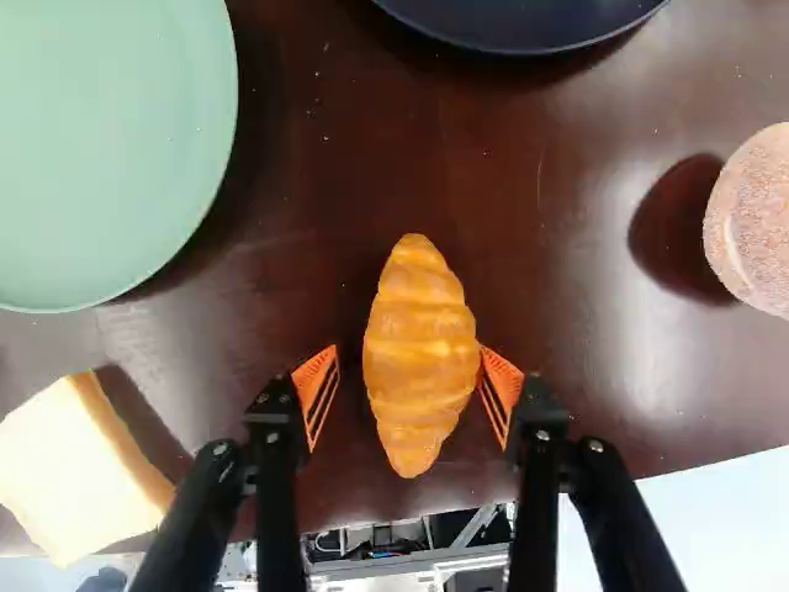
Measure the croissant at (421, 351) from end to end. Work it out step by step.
Real span: about 13.6 cm
Opposite edges: (421, 236), (421, 471)
Span in the image = 471 - 236 = 235 px
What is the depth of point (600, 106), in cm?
17.1
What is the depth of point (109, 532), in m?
0.187
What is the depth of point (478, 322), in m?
0.190
